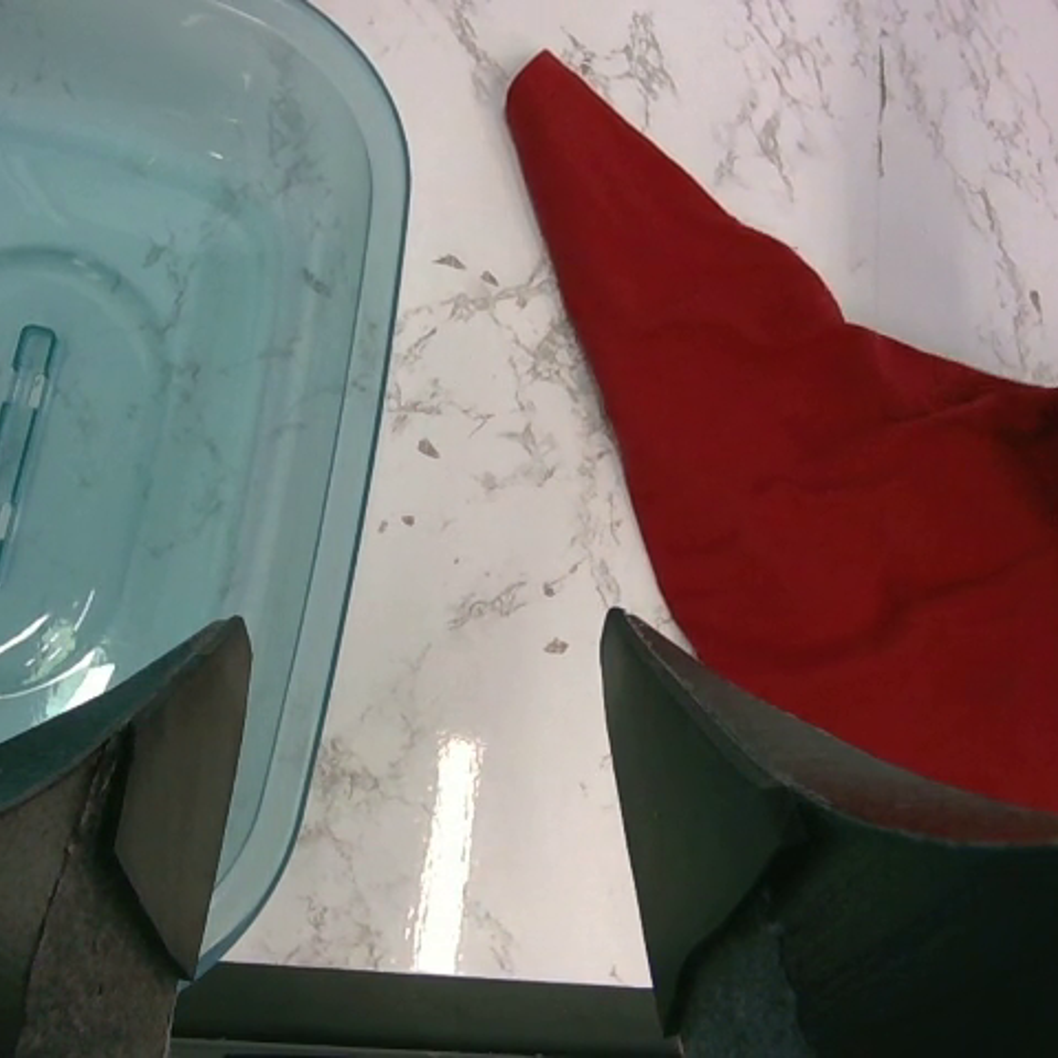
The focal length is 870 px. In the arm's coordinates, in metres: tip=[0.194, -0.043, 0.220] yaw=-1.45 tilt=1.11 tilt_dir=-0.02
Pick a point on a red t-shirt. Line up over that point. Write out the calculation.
Red t-shirt: at (816, 463)
Where the gripper would land: (290, 685)
Gap right in the image: about 0.251 m
Gap up in the image: about 0.107 m
Image right, in the arm's axes = (cos(yaw), sin(yaw)) = (cos(-1.45), sin(-1.45)) = (0.121, -0.993)
Image up, in the arm's axes = (-sin(yaw), cos(yaw)) = (0.993, 0.121)
Move = gap right * image right + gap up * image up = 0.251 * (0.121, -0.993) + 0.107 * (0.993, 0.121) = (0.137, -0.236) m
Target = tip + move = (0.194, -0.043) + (0.137, -0.236) = (0.331, -0.279) m
Length of the move = sqrt(0.137^2 + (-0.236)^2) = 0.273 m
Lined up already (within 0.02 m)? 0.273 >= 0.02, so no
